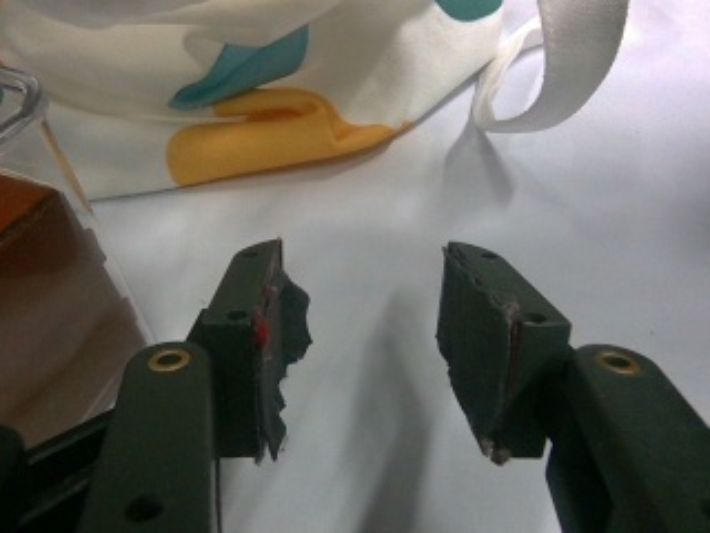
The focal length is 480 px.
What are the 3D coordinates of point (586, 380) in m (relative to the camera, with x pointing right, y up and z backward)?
(0.031, -0.015, -0.066)

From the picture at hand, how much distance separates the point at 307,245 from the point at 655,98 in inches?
6.95

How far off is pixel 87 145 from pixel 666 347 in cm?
19.2

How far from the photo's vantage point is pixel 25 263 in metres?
0.080

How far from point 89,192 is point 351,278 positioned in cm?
9.9

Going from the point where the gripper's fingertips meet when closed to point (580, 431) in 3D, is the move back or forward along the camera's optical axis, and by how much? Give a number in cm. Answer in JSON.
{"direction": "back", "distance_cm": 4.4}

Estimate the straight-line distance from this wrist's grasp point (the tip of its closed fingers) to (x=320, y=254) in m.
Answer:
0.046

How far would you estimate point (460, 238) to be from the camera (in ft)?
0.536

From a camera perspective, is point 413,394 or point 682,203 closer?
point 413,394

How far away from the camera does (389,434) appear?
120mm

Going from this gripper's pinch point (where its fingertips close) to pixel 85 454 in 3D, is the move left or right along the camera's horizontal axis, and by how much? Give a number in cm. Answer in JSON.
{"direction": "left", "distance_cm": 3.7}

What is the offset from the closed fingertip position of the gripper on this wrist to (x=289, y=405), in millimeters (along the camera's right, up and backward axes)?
(-19, -34, -12)

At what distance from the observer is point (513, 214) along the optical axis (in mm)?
172

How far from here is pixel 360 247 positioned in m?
0.159

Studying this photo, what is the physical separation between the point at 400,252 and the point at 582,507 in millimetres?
100

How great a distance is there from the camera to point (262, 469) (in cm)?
11.3

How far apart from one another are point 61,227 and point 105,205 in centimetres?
9.0

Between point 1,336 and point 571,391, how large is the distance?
9.2 centimetres

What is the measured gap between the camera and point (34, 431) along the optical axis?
0.298ft

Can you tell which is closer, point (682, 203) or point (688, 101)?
point (682, 203)

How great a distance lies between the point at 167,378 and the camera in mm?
63

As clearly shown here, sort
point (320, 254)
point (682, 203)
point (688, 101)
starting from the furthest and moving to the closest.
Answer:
point (688, 101), point (682, 203), point (320, 254)

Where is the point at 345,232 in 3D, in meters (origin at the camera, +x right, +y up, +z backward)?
(-0.004, 0.012, -0.163)

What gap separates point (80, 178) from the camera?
0.163 m

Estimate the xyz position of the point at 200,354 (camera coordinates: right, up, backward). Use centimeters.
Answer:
(-2.2, -1.3, -6.8)

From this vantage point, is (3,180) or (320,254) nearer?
(3,180)

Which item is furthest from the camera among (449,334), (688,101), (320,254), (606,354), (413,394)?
(688,101)
